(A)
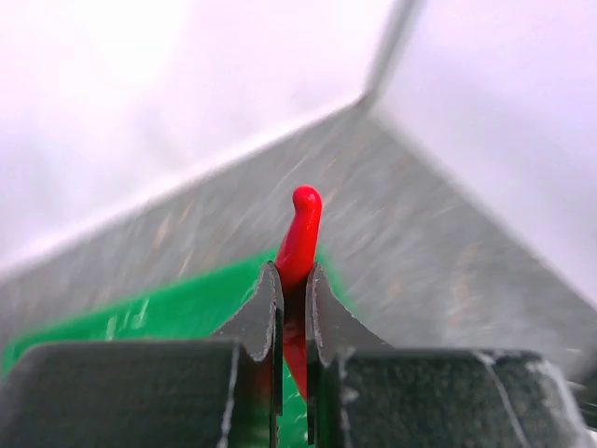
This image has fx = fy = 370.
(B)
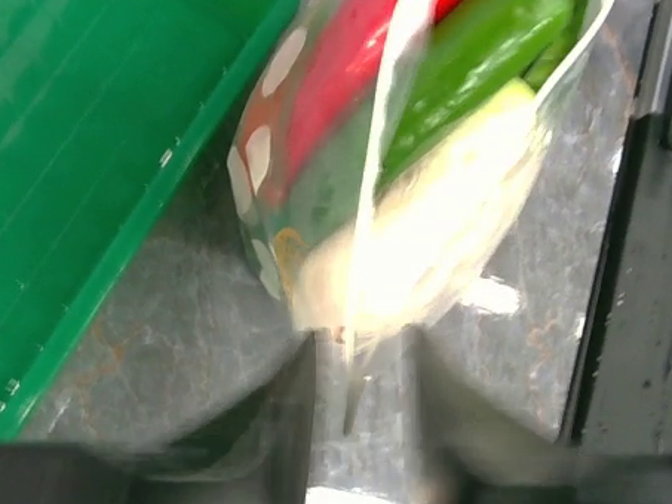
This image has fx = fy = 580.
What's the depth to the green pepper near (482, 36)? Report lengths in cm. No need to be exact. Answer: Roughly 18 cm from the viewpoint.
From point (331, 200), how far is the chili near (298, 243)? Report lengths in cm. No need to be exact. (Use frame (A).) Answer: About 51 cm apart.
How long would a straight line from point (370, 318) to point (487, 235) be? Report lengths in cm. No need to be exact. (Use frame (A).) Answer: Around 29 cm.
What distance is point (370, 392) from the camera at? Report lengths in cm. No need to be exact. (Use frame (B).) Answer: Around 37 cm.
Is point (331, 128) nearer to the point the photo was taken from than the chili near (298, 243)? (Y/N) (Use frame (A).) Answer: N
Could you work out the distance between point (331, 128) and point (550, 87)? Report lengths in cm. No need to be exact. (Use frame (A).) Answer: Best guess: 37 cm.
